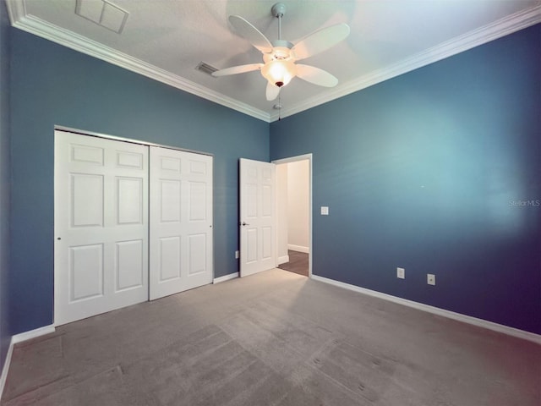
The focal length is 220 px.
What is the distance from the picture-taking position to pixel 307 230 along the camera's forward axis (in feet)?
18.9

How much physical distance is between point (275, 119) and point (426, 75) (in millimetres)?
2304

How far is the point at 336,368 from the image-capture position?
162 centimetres

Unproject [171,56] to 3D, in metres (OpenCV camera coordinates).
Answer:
(-1.11, -1.64, 2.46)

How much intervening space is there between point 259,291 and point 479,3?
11.9 feet

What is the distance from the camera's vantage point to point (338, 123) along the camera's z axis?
324 centimetres

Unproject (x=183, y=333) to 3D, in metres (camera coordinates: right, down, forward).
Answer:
(-0.81, 1.22, 2.05)

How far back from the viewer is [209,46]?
2271 millimetres

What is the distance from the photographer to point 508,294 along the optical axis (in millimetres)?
2043

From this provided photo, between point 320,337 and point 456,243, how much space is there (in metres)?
1.72

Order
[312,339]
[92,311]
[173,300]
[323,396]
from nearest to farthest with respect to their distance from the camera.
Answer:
[323,396] < [312,339] < [92,311] < [173,300]

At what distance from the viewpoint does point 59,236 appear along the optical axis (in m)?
2.14

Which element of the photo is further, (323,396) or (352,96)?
(352,96)

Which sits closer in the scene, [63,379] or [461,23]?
[63,379]

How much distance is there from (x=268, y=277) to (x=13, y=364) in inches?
107

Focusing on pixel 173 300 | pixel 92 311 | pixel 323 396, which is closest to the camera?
pixel 323 396

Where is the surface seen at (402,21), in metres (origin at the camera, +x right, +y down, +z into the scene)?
(1.20, -1.64, 1.99)

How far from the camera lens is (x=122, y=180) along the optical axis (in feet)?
8.26

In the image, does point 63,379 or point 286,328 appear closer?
point 63,379

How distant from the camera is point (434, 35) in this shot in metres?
2.17

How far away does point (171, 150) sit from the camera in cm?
291

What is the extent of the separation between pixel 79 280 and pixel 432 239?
12.4 feet

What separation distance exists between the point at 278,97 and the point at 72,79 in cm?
249
